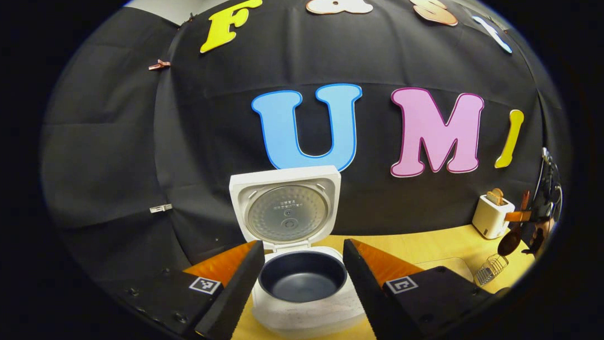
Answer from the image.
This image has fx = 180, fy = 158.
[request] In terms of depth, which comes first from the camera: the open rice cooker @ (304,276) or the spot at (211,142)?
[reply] The open rice cooker @ (304,276).
